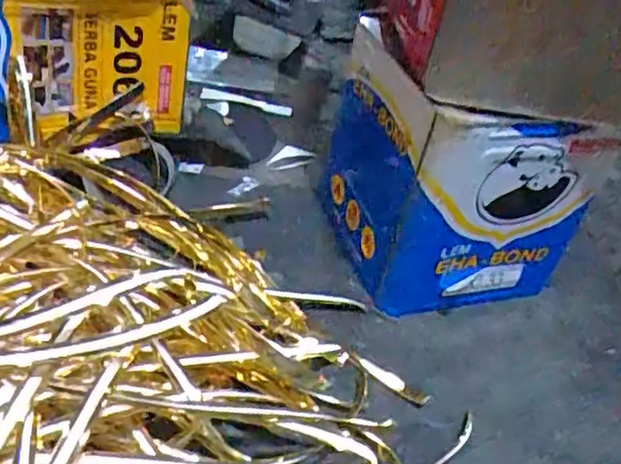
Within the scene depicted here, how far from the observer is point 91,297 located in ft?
1.630

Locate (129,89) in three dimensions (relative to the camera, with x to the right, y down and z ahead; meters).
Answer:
(-0.220, -0.174, 0.792)

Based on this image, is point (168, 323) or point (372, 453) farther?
point (372, 453)

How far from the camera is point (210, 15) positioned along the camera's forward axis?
142.1 cm

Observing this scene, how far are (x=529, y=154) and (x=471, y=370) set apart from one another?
24.1cm

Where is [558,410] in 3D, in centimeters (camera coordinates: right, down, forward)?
(26.1, 18.7, 68.2)

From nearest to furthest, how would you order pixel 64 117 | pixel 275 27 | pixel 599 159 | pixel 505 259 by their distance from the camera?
pixel 599 159 < pixel 505 259 < pixel 64 117 < pixel 275 27

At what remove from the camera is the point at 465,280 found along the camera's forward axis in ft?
2.353

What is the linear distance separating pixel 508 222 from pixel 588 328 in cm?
19.8

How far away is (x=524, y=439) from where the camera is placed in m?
0.652

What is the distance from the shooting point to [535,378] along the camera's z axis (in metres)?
0.708

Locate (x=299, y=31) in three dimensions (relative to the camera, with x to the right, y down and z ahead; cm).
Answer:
(-1.9, -35.6, 114.8)

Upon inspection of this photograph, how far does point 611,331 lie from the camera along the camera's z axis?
0.774 metres

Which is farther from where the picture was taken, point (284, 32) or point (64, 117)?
point (284, 32)

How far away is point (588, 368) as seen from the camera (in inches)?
28.50

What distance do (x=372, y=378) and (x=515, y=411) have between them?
0.511 ft

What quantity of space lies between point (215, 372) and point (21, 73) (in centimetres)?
38.7

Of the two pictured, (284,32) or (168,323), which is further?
(284,32)

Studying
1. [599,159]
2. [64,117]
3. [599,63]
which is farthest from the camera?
[64,117]

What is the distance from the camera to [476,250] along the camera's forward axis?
690 millimetres

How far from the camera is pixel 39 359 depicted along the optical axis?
47.7cm

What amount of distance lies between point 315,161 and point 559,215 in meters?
0.356

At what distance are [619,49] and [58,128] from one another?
634 millimetres
